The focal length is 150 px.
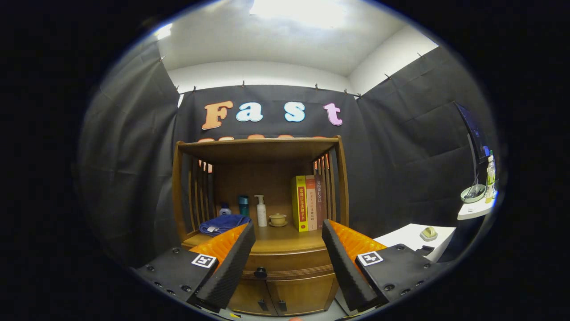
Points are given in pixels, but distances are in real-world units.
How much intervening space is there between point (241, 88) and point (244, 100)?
19.6 cm

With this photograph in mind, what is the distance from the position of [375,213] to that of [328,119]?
113.3 cm

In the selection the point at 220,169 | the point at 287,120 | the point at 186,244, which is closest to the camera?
the point at 186,244

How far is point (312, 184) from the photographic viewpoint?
2.371 ft

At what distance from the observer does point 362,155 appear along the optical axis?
1.278 m

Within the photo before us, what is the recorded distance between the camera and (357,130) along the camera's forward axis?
1.320 m

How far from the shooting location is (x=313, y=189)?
72.1 cm

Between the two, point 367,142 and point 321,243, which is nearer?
point 321,243

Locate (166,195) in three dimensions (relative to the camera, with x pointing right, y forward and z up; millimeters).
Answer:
(-932, 789, -256)

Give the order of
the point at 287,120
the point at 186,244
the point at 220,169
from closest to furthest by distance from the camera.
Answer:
1. the point at 186,244
2. the point at 220,169
3. the point at 287,120

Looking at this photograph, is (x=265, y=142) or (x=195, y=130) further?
(x=195, y=130)

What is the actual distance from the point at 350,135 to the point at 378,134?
12.81 inches

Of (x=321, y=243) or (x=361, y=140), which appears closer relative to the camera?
(x=321, y=243)

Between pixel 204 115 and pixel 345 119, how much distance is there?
132.6cm

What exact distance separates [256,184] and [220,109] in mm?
839

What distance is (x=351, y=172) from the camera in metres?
1.217

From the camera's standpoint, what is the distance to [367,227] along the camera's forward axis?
1.149m

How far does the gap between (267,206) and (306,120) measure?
88.1cm

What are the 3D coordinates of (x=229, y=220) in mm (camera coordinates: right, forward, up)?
(-287, 609, -297)

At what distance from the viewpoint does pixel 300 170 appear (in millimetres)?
937

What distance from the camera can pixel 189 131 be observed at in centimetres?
99.9

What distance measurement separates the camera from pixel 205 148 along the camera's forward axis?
1.570 ft

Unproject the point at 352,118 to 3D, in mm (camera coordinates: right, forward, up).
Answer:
(638, 1334, 559)
